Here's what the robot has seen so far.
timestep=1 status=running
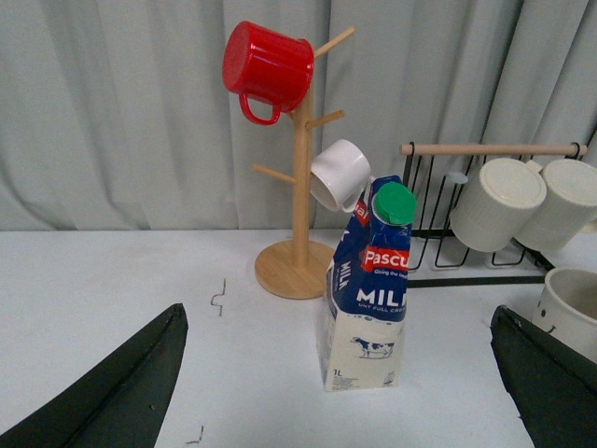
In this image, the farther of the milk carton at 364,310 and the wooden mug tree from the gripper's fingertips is the wooden mug tree.
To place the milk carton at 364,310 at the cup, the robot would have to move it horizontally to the left in the image.
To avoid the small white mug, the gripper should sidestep left.
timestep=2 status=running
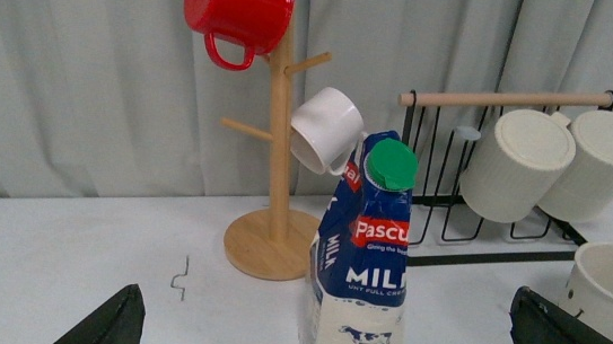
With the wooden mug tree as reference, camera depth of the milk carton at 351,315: closer.
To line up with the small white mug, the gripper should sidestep right.
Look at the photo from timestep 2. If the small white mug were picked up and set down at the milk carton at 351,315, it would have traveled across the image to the left.
